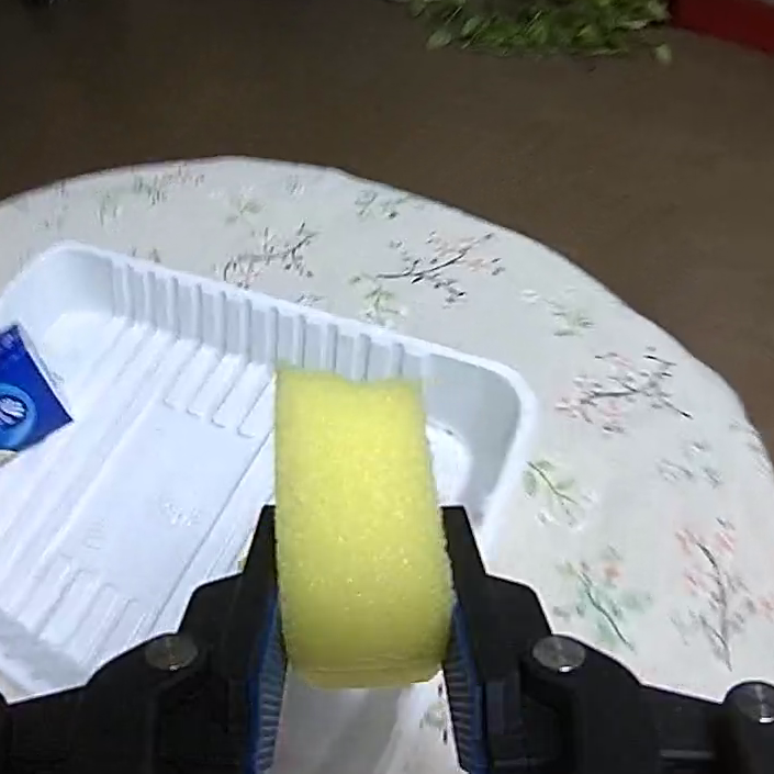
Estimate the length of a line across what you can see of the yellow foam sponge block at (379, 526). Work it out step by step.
True span ≈ 2.4 cm
Endpoints: (275, 530), (440, 525)
Span in pixels = sqrt((440 - 275)^2 + (530 - 525)^2) = 165 px
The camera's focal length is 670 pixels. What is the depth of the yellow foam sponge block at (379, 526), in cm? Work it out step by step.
Depth = focal length * true span / span in pixels = 670 * 2.4 / 165 = 9.7 cm
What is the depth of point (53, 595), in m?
0.25
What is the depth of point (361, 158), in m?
1.21
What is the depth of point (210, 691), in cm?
7.3
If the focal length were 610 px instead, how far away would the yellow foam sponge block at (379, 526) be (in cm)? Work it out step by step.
Depth = focal length * true span / span in pixels = 610 * 2.4 / 165 = 8.9 cm
